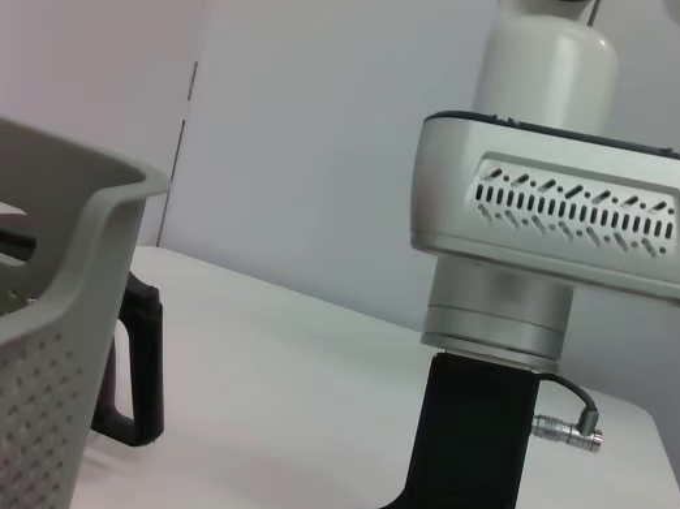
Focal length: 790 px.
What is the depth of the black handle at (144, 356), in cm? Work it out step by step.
Real span ≈ 8.6 cm
Edges: (123, 443), (159, 297)
Apparent span = √((159 - 123)² + (443 - 297)²) = 150 px
Depth = focal length · real span / apparent span = 790 · 8.6 / 150 = 45.3 cm
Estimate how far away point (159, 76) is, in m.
0.81
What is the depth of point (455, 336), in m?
0.30
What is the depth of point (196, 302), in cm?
75.7
